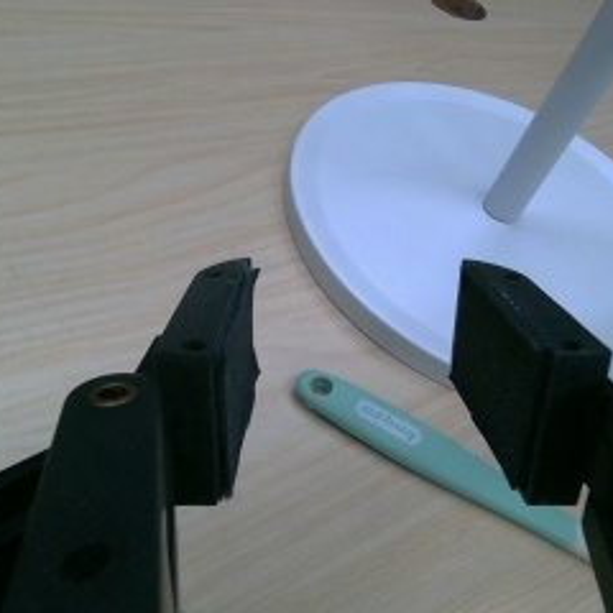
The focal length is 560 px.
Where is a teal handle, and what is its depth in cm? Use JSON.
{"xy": [358, 412], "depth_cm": 18.9}
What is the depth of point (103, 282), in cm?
20.7
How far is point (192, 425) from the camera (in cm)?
8.0
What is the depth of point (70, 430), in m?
0.07
